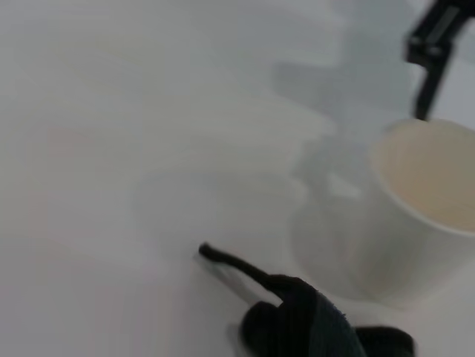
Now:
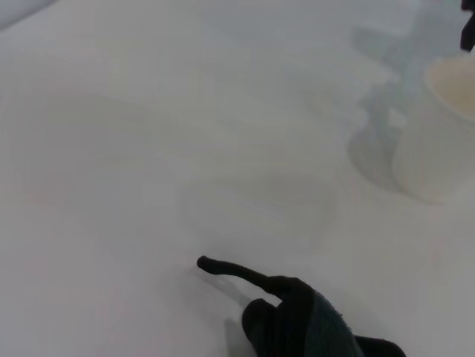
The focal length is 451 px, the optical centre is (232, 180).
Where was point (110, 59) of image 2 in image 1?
out of view
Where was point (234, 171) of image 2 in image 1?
[154, 313]
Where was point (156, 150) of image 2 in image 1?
[40, 299]
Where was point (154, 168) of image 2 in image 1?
[37, 331]
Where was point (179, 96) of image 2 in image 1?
[73, 202]
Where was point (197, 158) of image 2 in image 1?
[99, 300]
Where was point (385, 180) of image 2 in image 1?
[352, 287]
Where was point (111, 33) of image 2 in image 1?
out of view
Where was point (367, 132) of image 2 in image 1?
[321, 216]
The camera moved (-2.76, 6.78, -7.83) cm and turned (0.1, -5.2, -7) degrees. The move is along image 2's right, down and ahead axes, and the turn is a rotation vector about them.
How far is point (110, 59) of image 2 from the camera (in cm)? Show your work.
In image 1: out of view, so can't triangulate
Estimated depth ≈ 36.5 cm
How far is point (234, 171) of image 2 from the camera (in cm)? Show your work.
In image 1: (154, 313)
Lens distortion: small
Without the rotation = (154, 313) rotated by (-0.1, 5.2, 7) degrees = (180, 304)
Disparity in y = 304 − 171 = 133 px
Pixels from centre = 304 − 180 = 124 px
Depth = (focal length × move down − pixels from centre × move ahead) ÷ disparity = (451 × 6.78 − 124 × (-7.83)) ÷ 133 = (3057.78 − (-970.92)) ÷ 133 = 4028.7 ÷ 133 = 30.3 cm
